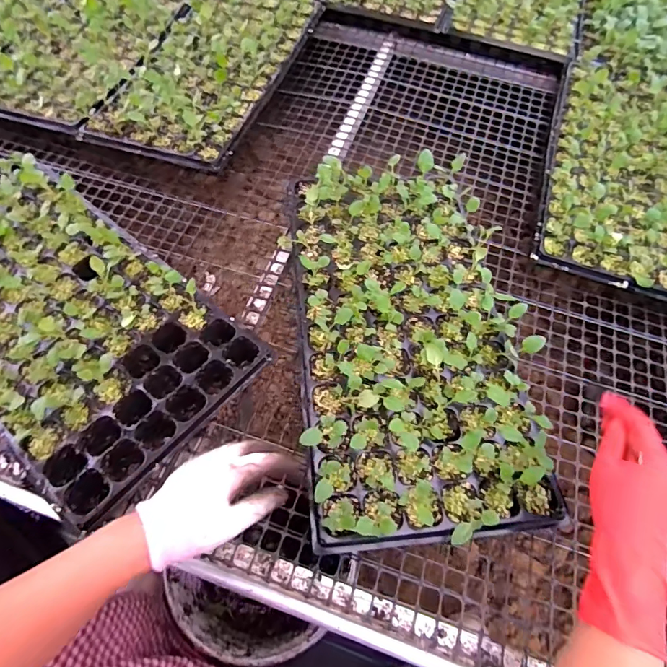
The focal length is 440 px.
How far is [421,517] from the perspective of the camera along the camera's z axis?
453 mm

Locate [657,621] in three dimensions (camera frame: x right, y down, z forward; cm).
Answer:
(23.9, 21.3, 32.3)

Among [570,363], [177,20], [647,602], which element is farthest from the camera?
[570,363]

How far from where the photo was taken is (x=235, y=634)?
62.1 cm

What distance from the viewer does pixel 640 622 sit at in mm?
321

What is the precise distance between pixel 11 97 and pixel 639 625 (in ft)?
3.59

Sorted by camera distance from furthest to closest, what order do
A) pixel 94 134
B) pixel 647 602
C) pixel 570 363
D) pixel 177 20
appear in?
pixel 570 363
pixel 177 20
pixel 94 134
pixel 647 602

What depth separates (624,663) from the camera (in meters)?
0.31

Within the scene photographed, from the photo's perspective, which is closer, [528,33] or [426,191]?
[426,191]

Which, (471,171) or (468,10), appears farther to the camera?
(468,10)

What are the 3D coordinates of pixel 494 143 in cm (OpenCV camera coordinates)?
(29.7, -35.1, 80.7)

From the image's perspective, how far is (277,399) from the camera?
0.95 m

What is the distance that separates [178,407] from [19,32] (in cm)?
84.1

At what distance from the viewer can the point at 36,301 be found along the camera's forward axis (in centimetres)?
56.8

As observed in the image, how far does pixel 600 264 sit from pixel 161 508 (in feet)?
2.13

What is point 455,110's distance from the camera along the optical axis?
84.2 centimetres

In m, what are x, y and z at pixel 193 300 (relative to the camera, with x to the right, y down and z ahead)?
(-0.176, -0.041, 0.550)

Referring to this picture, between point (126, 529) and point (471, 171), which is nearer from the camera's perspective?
point (126, 529)

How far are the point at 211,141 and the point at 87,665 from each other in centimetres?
72.3

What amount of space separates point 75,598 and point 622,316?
4.060 ft

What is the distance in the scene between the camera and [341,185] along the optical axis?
25.71 inches

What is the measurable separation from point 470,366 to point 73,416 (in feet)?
1.53

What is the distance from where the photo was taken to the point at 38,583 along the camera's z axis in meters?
0.33
